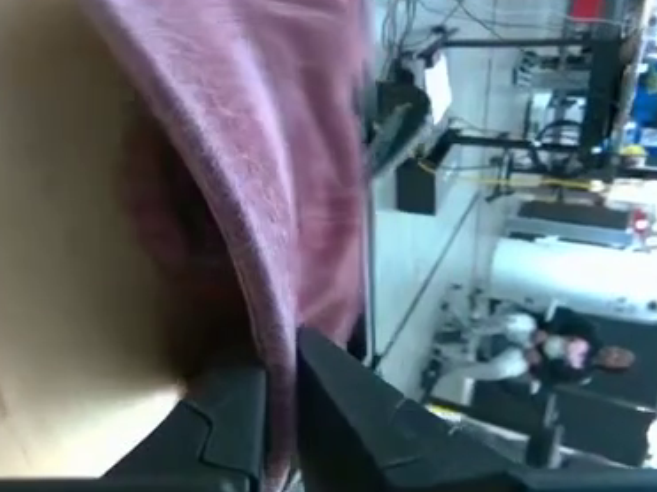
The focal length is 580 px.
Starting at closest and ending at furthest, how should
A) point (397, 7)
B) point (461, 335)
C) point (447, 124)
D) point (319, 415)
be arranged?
point (319, 415) < point (397, 7) < point (447, 124) < point (461, 335)

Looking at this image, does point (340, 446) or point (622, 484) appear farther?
point (340, 446)

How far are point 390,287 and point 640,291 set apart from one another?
102.18 inches

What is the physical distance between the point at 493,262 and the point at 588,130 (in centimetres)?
255.1

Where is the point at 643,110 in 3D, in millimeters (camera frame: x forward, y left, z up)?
(2770, -1348, 587)

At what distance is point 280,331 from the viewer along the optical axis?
9.2cm

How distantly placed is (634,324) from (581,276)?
515 mm

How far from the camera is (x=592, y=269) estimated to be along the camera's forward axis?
16.482ft

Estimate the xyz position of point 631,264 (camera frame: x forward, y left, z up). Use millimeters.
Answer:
(4926, -2324, -153)

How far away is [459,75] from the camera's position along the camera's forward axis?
335.4 cm

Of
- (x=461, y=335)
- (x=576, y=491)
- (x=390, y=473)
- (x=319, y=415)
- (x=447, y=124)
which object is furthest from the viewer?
(x=461, y=335)

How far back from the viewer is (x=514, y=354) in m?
4.565

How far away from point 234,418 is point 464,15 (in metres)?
3.504

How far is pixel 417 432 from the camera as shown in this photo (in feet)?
0.225

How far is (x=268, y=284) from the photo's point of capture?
0.087m

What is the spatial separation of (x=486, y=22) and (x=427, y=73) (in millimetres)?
891

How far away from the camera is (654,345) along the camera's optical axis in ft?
15.588

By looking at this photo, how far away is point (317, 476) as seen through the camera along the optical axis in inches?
3.29

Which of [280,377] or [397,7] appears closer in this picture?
[280,377]

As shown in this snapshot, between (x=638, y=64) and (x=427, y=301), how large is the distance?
1823 millimetres

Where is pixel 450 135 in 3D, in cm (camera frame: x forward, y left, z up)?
(332.5, -64.7, 60.5)

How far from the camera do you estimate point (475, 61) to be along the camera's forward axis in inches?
140.88

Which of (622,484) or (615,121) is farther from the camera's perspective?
(615,121)
